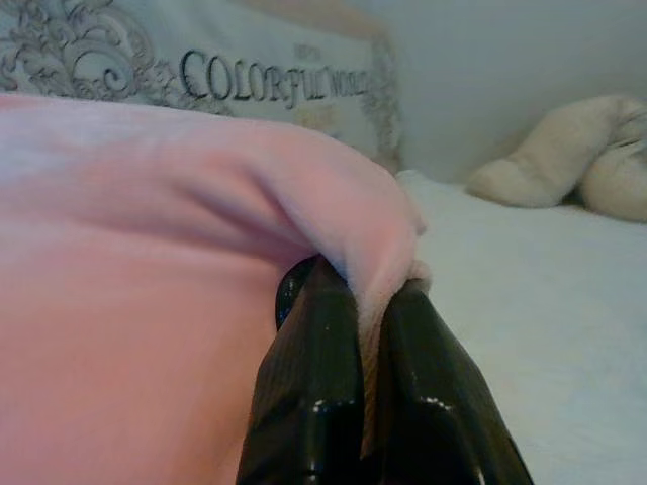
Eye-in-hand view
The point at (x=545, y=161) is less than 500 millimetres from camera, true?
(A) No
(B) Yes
(A) No
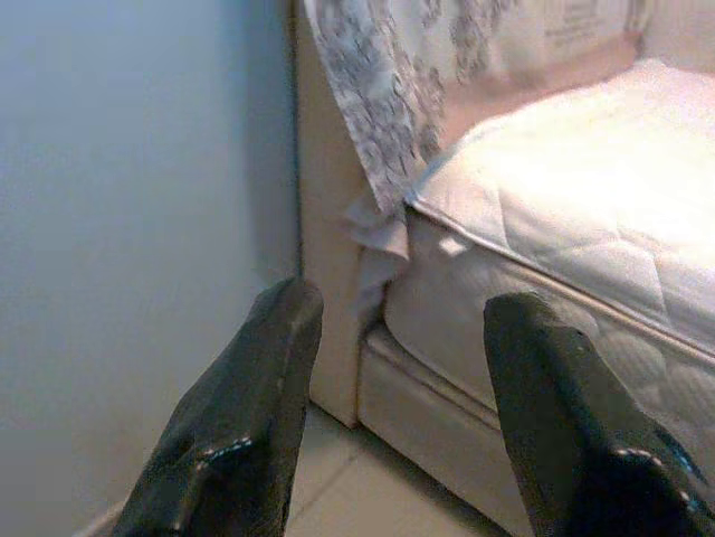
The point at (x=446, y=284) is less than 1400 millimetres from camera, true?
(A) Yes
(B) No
(A) Yes
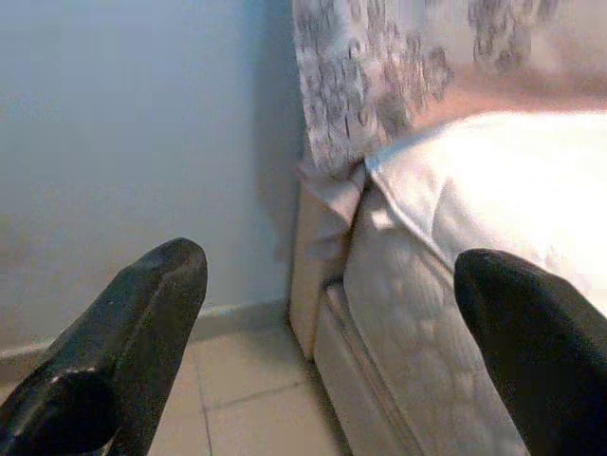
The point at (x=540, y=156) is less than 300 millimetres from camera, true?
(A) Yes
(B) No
(B) No
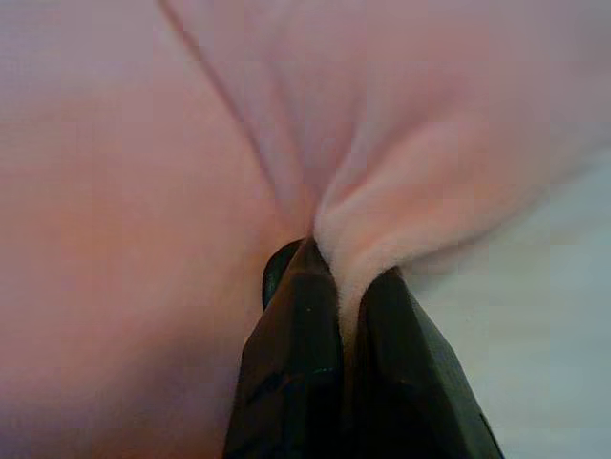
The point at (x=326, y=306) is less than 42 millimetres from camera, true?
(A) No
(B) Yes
(A) No
